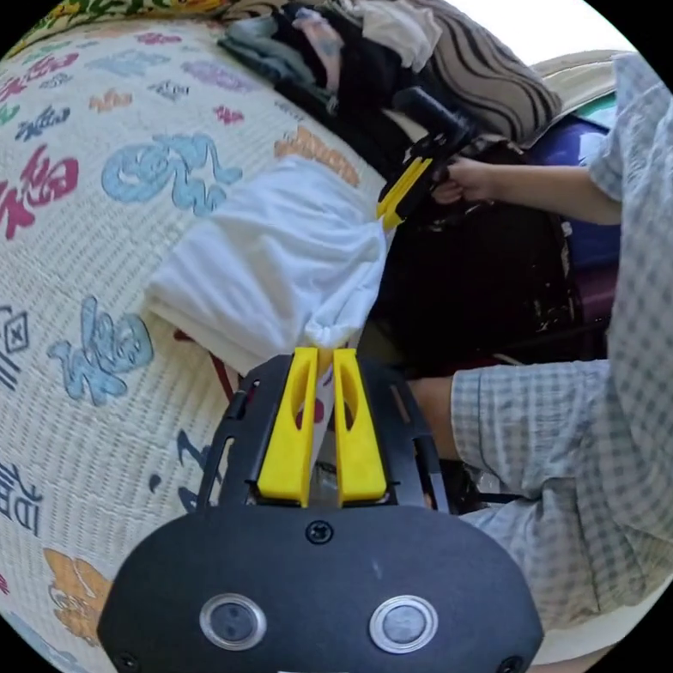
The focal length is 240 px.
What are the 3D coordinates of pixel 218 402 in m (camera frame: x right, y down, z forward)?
(-0.103, 0.057, 0.192)

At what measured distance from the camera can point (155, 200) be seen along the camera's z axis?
0.582 ft

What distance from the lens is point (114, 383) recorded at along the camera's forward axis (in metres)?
0.136

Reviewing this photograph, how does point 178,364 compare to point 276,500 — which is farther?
point 178,364

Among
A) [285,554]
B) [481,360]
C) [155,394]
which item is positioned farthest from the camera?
[481,360]

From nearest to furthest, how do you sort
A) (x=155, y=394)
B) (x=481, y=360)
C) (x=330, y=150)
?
(x=155, y=394) < (x=330, y=150) < (x=481, y=360)

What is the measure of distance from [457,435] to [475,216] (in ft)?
1.857

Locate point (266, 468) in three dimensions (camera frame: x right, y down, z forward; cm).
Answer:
(-2.1, 4.0, 6.4)

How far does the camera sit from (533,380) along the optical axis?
0.918 ft

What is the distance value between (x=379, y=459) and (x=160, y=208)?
27.4 cm

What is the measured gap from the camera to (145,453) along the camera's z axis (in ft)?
0.462

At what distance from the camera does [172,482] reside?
0.487ft

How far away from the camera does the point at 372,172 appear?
501 mm

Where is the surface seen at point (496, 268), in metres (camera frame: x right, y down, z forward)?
(0.484, -0.208, 0.624)

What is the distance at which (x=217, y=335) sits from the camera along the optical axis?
180mm

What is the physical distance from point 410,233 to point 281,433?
2.436 feet

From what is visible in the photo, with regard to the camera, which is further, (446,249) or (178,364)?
(446,249)

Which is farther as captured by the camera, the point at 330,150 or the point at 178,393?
the point at 330,150

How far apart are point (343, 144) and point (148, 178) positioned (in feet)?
1.457

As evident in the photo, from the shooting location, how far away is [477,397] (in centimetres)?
32.7

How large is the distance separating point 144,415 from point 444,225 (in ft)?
2.492

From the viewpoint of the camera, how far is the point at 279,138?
1.033 feet

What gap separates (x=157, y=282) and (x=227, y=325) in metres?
0.068
